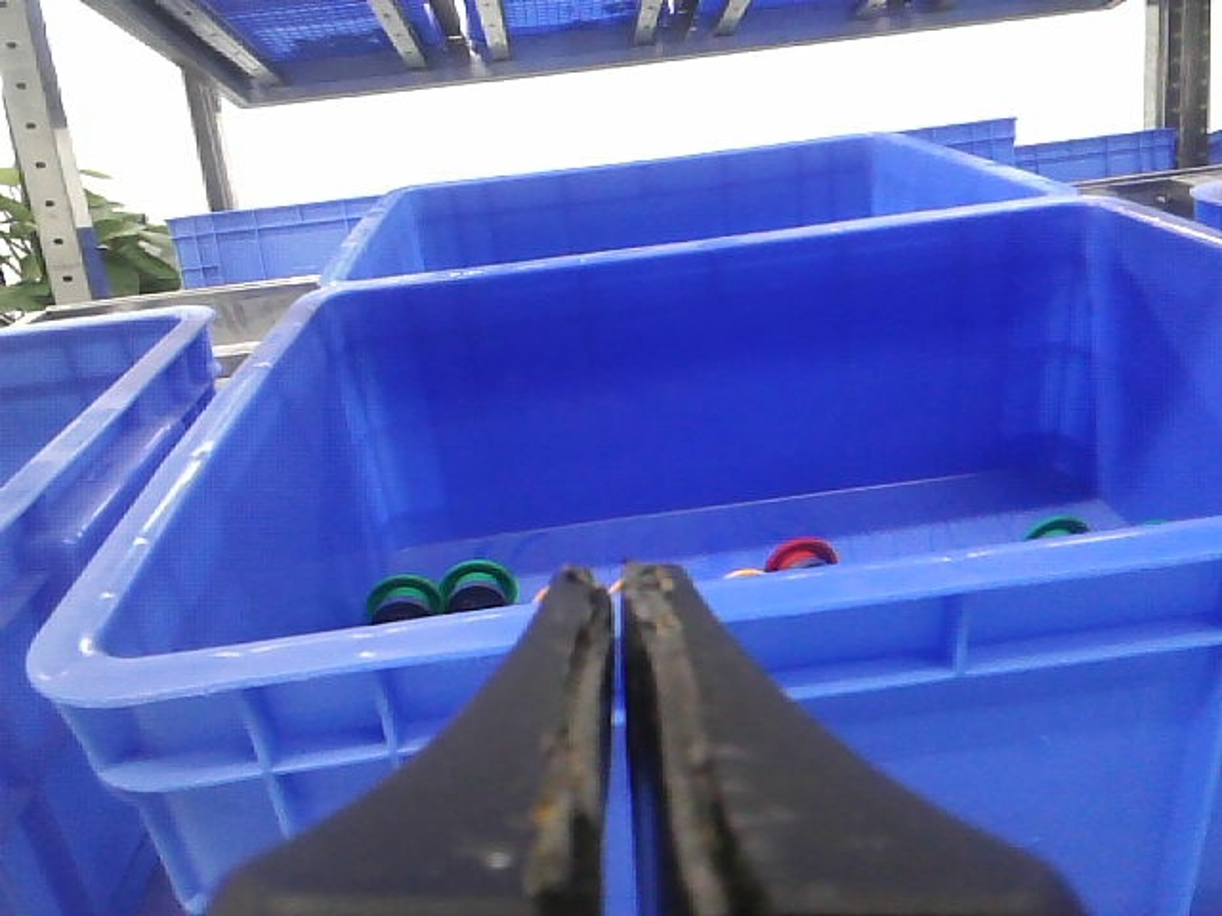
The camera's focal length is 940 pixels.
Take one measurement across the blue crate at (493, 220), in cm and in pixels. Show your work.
Real size ≈ 42.2 cm
Edges: (351, 237), (992, 163)
Apparent size = √((992 - 351)² + (237 - 163)²) = 645 px
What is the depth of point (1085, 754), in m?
0.244
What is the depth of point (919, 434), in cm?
54.8
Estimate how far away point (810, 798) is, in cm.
6.5
